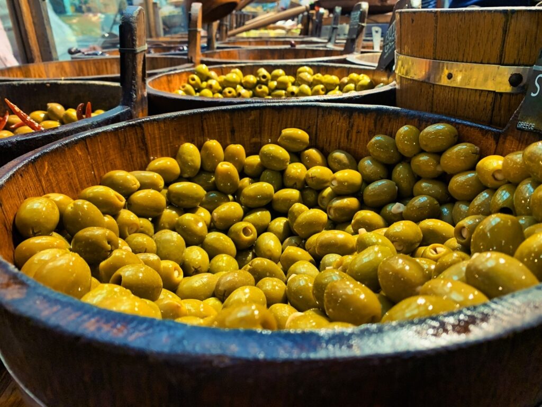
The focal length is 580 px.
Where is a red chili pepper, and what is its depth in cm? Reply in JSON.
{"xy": [24, 116], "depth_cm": 88.7}
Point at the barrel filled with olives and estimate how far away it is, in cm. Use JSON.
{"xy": [267, 86], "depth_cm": 104.0}
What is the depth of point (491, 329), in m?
0.386
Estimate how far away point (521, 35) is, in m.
0.606
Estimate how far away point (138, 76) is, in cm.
76.4
